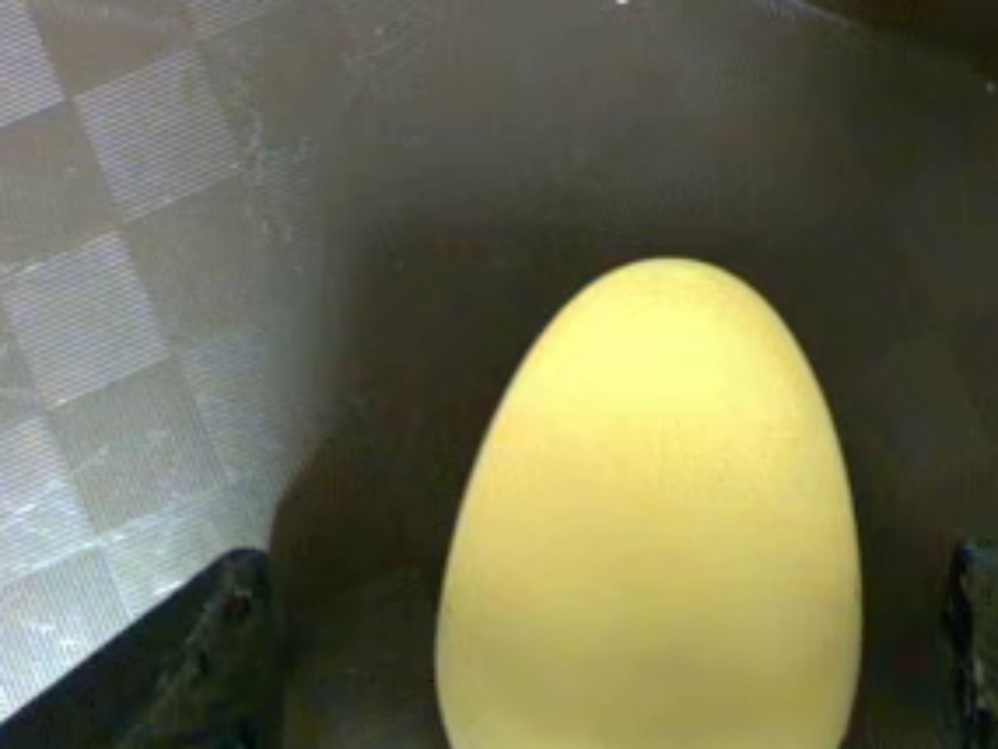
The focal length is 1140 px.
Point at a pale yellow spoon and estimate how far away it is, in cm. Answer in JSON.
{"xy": [649, 635], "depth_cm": 8.6}
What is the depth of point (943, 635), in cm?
10.2
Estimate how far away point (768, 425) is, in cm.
9.0
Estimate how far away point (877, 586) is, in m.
0.102
